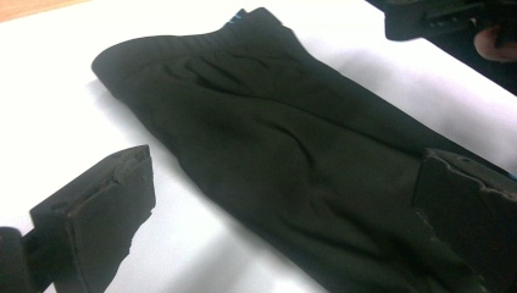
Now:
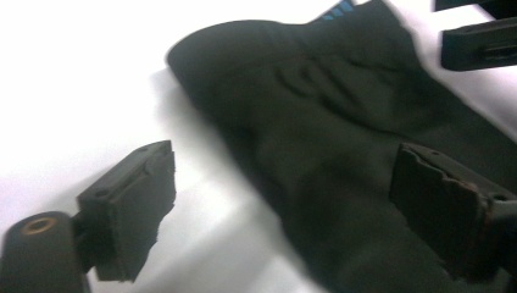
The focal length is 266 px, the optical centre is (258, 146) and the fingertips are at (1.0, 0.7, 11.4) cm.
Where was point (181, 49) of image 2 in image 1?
[99, 58]
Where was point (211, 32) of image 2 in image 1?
[120, 46]
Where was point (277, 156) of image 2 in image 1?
[172, 124]
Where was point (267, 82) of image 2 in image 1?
[158, 74]
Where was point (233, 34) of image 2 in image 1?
[135, 46]
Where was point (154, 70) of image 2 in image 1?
[89, 80]
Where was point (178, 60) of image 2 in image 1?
[98, 66]
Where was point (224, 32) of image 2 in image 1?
[129, 45]
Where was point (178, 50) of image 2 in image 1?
[98, 59]
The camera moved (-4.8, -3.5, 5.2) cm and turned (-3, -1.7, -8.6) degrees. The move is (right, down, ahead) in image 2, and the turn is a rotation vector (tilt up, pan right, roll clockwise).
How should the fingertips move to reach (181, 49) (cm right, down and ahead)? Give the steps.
Match in image 1: (99, 58)
Lens distortion: small
Without the rotation = (99, 58) rotated by (3, 1.7, 8.6) degrees = (122, 21)
Disparity in x = 122 - 181 = -59 px
Pixels from centre = 122 - 258 = -136 px
Depth = (focal length * move right - pixels from centre * move ahead) / disparity = (266 * (-4.8) - (-136) * 5.2) / (-59) = (-1276.8 - (-707.2)) / (-59) = -569.6 / (-59) = 9.7 cm
Right of the camera = (x - centre x) * depth / focal length = (181 - 258) * 9.7 / 266 = -2.8 cm
Down from the camera = (y - centre y) * depth / focal length = (49 - 146) * 9.7 / 266 = -3.5 cm
Offset = (right, down, depth) - fingertips = (-2.8, -3.5, 9.7) - (1.0, 0.7, 11.4) = (-3.8, -4.2, -1.7) cm
If I closed now, would that point be between the fingertips? no
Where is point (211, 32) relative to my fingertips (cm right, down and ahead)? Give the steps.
Match in image 1: (120, 46)
Lens distortion: small
Without the rotation = (120, 46) rotated by (3, 1.7, 8.6) degrees = (144, 12)
Disparity in x = 144 - 211 = -67 px
Pixels from centre = 144 - 258 = -114 px
Depth = (focal length * move right - pixels from centre * move ahead) / disparity = (266 * (-4.8) - (-114) * 5.2) / (-67) = (-1276.8 - (-592.8)) / (-67) = -684 / (-67) = 10.2 cm
Right of the camera = (x - centre x) * depth / focal length = (211 - 258) * 10.2 / 266 = -1.8 cm
Down from the camera = (y - centre y) * depth / focal length = (32 - 146) * 10.2 / 266 = -4.4 cm
Offset = (right, down, depth) - fingertips = (-1.8, -4.4, 10.2) - (1.0, 0.7, 11.4) = (-2.8, -5.1, -1.2) cm
If I closed now, would that point be between the fingertips? no
